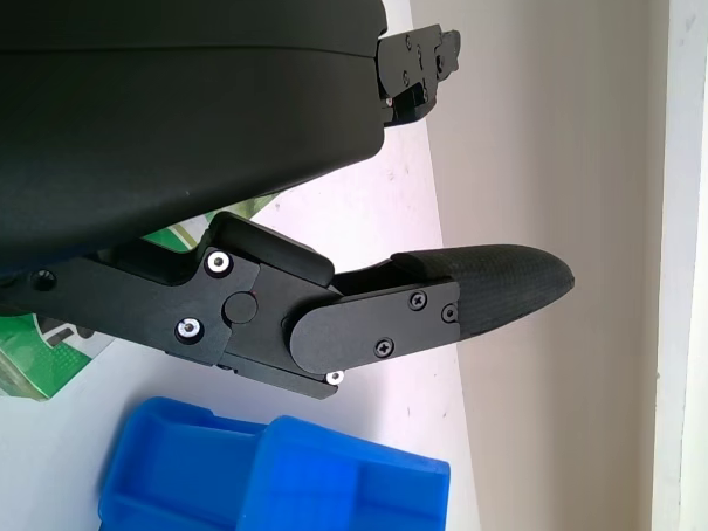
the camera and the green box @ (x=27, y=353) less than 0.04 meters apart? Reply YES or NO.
NO
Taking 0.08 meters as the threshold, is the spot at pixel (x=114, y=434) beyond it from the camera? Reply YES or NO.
YES
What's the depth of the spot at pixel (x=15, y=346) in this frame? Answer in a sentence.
Seen from the camera, the spot at pixel (x=15, y=346) lies at a depth of 0.077 meters.
